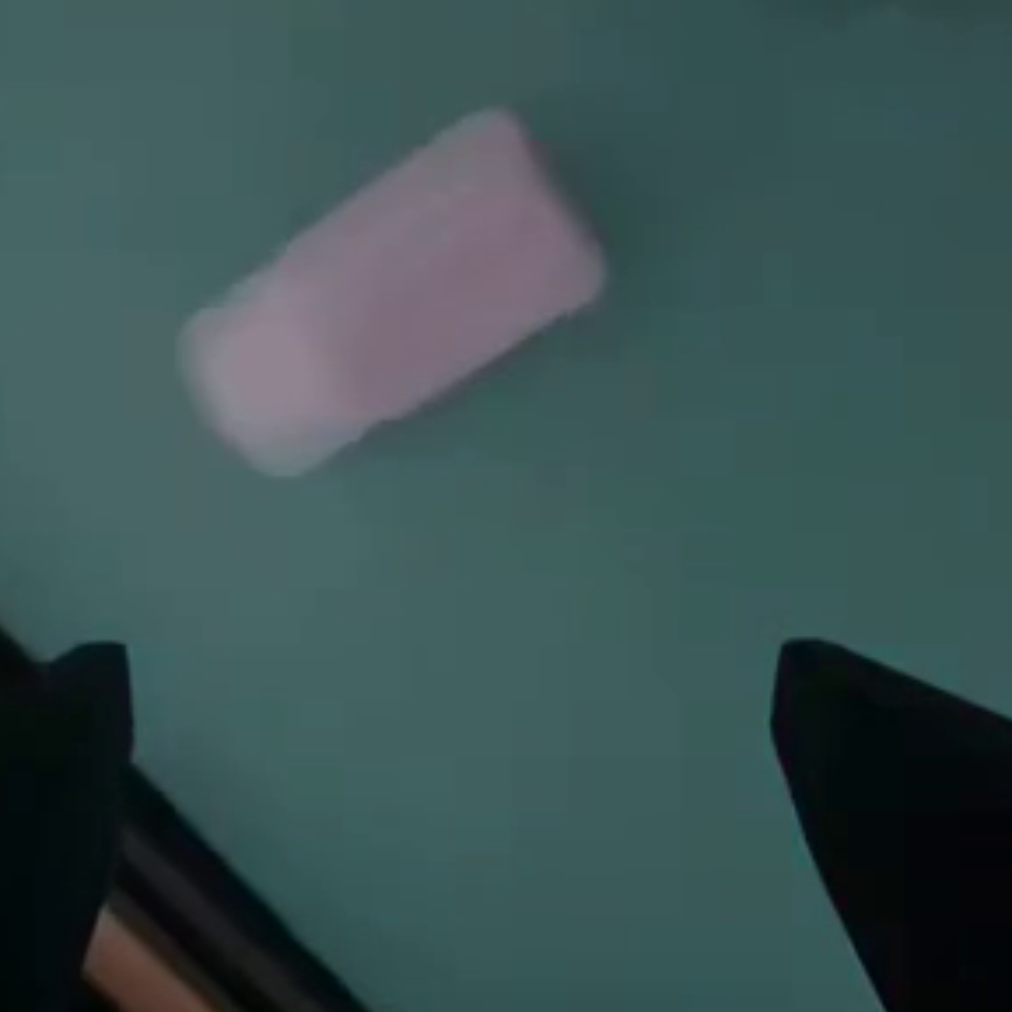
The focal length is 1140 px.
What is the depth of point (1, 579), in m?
0.235
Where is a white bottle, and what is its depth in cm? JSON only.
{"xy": [397, 281], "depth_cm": 17.8}
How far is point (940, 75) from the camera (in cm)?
16.6
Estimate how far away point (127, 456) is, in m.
0.220
